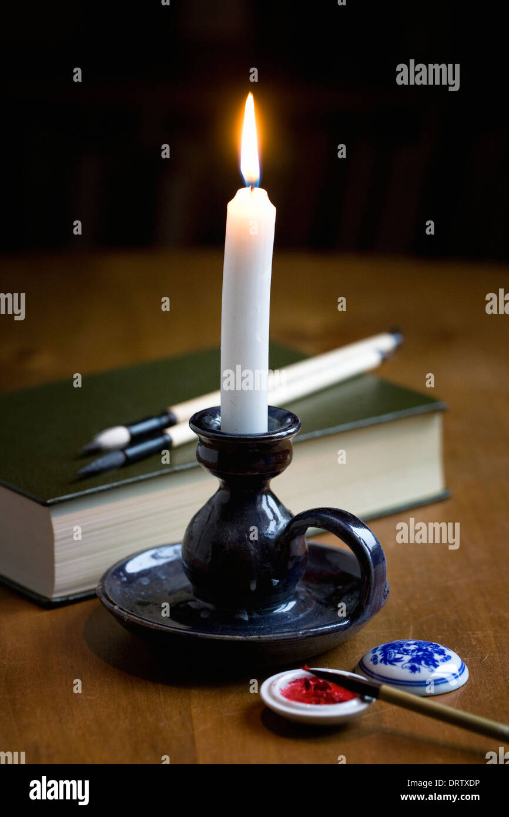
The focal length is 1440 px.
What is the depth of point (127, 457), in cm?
76.8
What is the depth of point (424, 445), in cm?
89.4
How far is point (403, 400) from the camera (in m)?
0.90
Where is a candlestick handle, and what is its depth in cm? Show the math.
Position in the image: (358, 550)
Edges: (313, 508), (383, 602)
Apparent size = sqrt((383 - 313)**2 + (602 - 508)**2) = 117 px
Actual size ~ 5.2 cm
Distance = focal length * actual size / apparent size = 1440 * 5.2 / 117 = 64.0 cm
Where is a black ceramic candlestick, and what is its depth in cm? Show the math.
Position in the image: (249, 563)
Edges: (109, 610), (367, 527)
Apparent size = sqrt((367 - 109)**2 + (610 - 527)**2) = 271 px
Actual size ~ 12.3 cm
Distance = focal length * actual size / apparent size = 1440 * 12.3 / 271 = 65.4 cm
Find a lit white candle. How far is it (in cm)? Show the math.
Position in the image: (247, 295)
Edges: (243, 432), (250, 94)
Apparent size = sqrt((250 - 243)**2 + (432 - 94)**2) = 338 px
Actual size ~ 14.8 cm
Distance = focal length * actual size / apparent size = 1440 * 14.8 / 338 = 63.1 cm
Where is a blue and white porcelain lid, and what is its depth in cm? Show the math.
Position in the image: (414, 666)
Edges: (360, 661), (467, 672)
Apparent size = sqrt((467 - 360)**2 + (672 - 661)**2) = 108 px
Actual size ~ 4.8 cm
Distance = focal length * actual size / apparent size = 1440 * 4.8 / 108 = 64.0 cm
